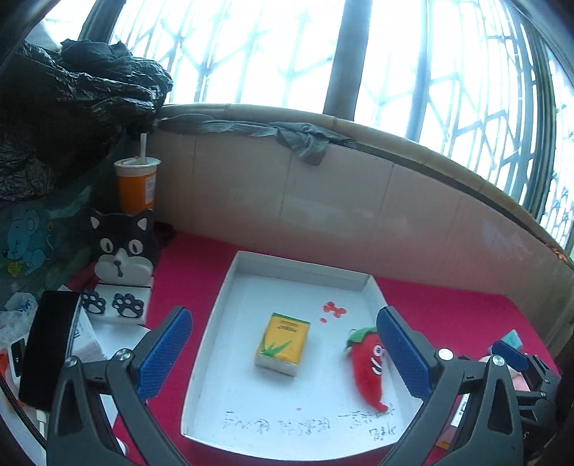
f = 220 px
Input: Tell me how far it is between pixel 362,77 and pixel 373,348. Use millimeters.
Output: 554
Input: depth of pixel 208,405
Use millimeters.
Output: 175
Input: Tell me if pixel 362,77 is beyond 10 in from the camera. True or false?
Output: True
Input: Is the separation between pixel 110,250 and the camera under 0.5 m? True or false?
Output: True
